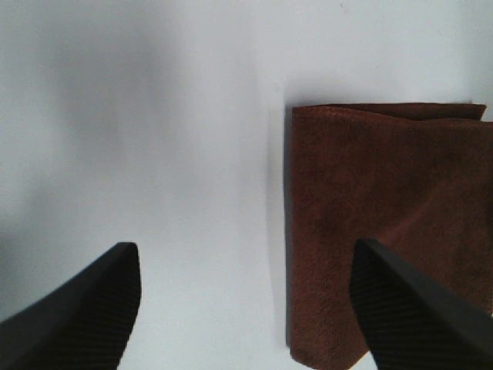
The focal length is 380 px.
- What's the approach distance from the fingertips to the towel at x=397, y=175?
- Roughly 12.9 centimeters
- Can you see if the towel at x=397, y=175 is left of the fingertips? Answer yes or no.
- No
